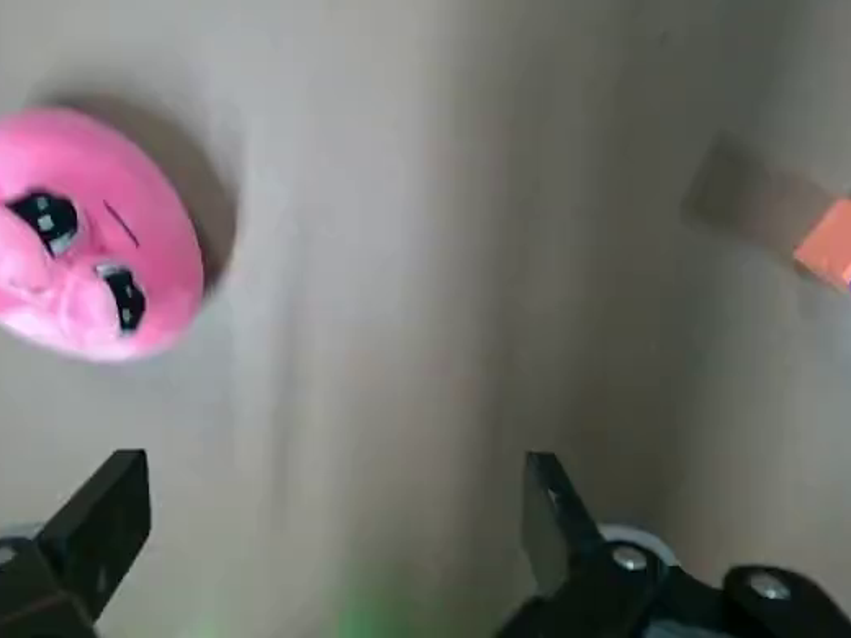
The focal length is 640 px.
[request] Is the pink plush near (79, 238) on the gripper's right or left side?
[reply] To center on the pink plush near (79, 238), the arm must translate left.
[request] Looking at this photo, what's the depth of the pink plush near (79, 238) in cm?
[reply] The distance between the lens and the pink plush near (79, 238) is 38.0 cm.
[request] Need the vertical delta between the gripper's pointing axis and the pink plush near (79, 238) in gripper coordinates. Give it in cm.
[reply] Viewed through the wrist-mounted camera, the pink plush near (79, 238) is displaced vertically from the gripper's boresight by 3.2 cm up.
